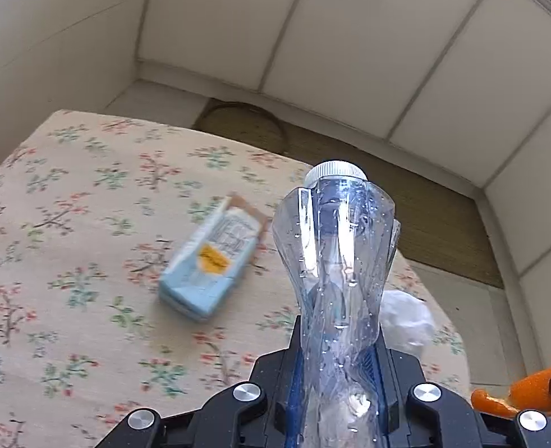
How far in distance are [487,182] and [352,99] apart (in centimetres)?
55.0

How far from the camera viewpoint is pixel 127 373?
0.24 m

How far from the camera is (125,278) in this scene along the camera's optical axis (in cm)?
28.9

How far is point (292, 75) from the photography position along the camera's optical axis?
0.88m

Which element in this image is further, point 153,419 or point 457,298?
point 457,298

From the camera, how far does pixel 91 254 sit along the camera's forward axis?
0.29m

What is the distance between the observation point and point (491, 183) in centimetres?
99.0

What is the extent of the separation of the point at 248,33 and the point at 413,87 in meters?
0.46

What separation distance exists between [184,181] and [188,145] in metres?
0.06

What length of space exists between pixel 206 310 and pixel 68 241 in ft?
0.51

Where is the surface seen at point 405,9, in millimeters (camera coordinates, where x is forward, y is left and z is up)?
(686, -289, 533)

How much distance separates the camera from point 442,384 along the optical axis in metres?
0.30

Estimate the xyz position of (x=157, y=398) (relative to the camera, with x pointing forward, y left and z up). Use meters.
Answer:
(0.234, 0.097, -0.131)

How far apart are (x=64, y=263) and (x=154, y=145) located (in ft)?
0.58

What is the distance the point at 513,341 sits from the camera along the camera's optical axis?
725 mm

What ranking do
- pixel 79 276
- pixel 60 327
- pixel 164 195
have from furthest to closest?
pixel 164 195 → pixel 79 276 → pixel 60 327

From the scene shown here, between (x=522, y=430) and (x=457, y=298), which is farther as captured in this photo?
(x=457, y=298)

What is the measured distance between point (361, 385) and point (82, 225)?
1.020 ft

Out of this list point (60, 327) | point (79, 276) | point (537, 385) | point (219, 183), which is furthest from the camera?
point (219, 183)

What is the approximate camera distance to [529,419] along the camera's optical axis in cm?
5.5

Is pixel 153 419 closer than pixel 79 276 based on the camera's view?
Yes

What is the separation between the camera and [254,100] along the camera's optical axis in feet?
3.17

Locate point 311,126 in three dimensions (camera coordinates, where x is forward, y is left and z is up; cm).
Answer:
(100.2, -10.1, 29.0)
